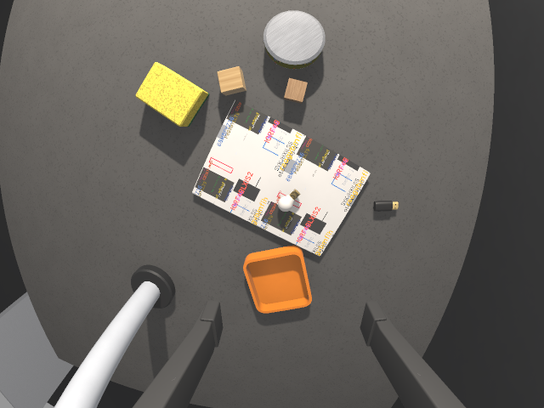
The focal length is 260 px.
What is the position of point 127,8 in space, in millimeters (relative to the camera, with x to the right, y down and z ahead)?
(-256, -339, 321)

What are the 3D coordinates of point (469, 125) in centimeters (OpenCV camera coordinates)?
(34.3, -13.7, 35.2)

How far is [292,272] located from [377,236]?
0.156m

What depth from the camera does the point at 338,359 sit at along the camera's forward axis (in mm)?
497

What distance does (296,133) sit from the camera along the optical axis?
365 mm

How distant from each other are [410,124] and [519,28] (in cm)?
43.1

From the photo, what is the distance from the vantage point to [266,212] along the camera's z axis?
1.309ft

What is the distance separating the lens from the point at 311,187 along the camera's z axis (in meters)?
0.386

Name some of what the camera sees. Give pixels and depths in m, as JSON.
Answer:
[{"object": "can", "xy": [294, 39], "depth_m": 0.305}, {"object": "plug", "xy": [385, 206], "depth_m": 0.387}, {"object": "tray", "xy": [278, 279], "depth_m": 0.439}, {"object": "cube", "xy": [231, 81], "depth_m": 0.328}, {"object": "block", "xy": [295, 90], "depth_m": 0.338}, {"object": "bulb", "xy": [288, 201], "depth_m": 0.373}]

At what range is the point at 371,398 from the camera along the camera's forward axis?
54.5cm

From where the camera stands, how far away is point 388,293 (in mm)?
445

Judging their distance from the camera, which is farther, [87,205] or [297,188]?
[87,205]

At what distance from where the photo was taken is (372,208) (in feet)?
1.315

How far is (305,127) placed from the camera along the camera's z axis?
372 mm

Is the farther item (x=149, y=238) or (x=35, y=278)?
(x=35, y=278)

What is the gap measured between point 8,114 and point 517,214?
1.169m

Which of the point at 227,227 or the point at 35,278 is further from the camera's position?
the point at 35,278

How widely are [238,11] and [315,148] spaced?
247 millimetres
